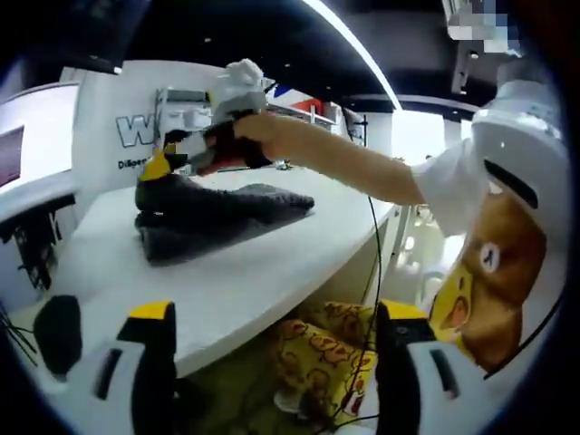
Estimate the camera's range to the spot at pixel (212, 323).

It's roughly 142mm from the lens.

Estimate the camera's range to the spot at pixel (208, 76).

It's roughly 2791mm from the lens.

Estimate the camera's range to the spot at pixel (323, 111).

It's roughly 5394mm from the lens.

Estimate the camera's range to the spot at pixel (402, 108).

It's roughly 4530mm from the lens.

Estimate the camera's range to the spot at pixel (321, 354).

It's roughly 336mm from the lens.

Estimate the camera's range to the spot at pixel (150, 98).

It's roughly 2106mm from the lens.

